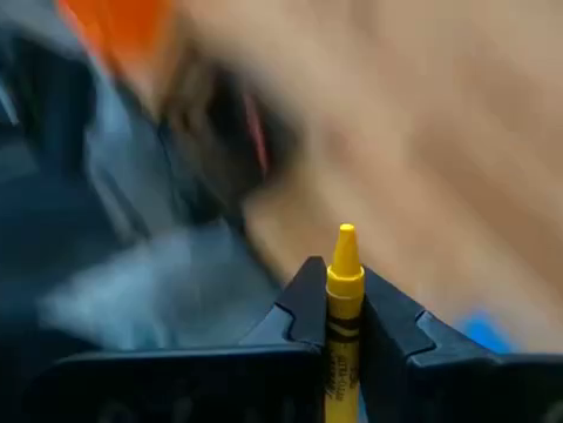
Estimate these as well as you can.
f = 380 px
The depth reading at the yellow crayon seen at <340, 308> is 0.08 m.
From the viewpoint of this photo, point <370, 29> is 0.28 m away.
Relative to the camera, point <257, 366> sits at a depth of 0.04 m.
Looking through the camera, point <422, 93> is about 0.27 m away.
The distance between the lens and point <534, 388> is 0.03 m.
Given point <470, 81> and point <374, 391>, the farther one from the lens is point <470, 81>.
